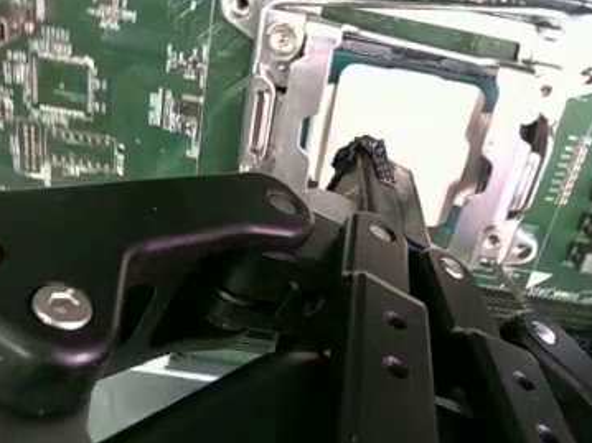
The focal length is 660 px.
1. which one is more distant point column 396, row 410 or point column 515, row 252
Point column 515, row 252
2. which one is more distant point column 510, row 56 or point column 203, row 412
Point column 510, row 56
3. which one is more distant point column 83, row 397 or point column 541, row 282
Point column 541, row 282
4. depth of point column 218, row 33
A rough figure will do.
174mm
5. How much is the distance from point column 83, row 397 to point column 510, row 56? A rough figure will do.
140mm
